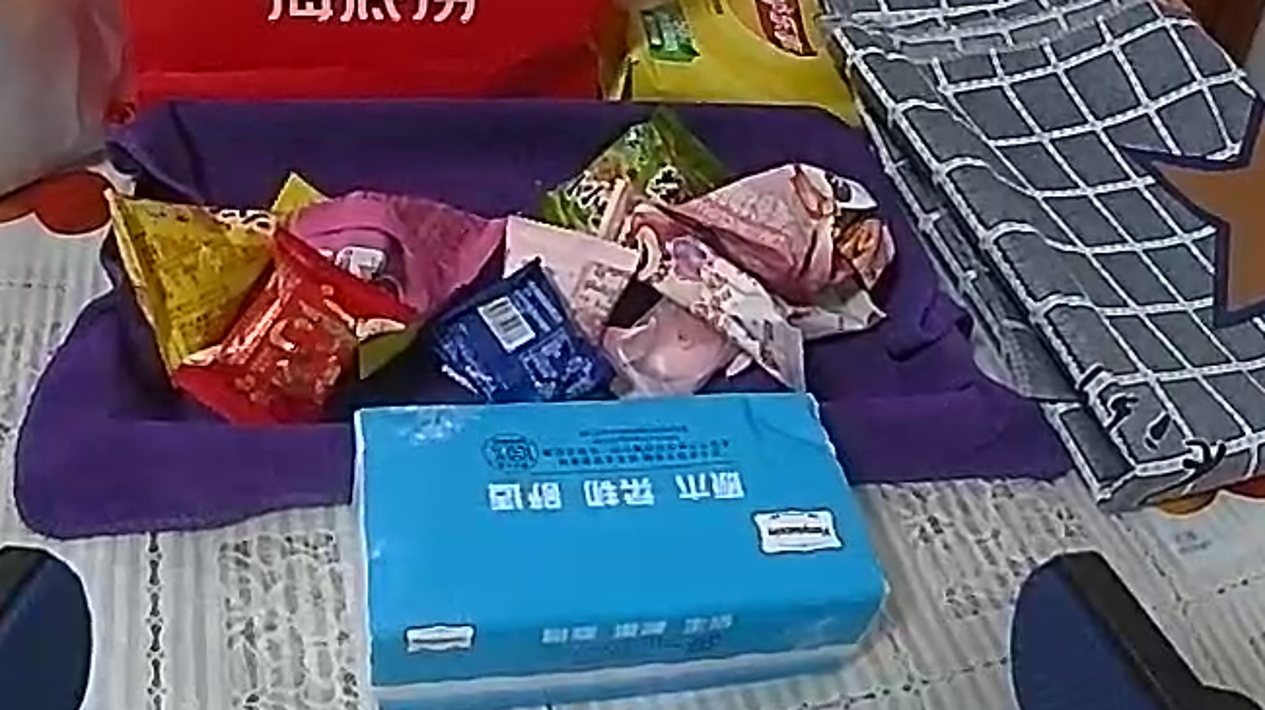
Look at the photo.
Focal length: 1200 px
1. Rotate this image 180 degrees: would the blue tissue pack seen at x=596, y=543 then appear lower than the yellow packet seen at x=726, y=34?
No.
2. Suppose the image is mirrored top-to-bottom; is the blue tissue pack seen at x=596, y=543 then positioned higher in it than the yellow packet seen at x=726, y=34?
Yes.
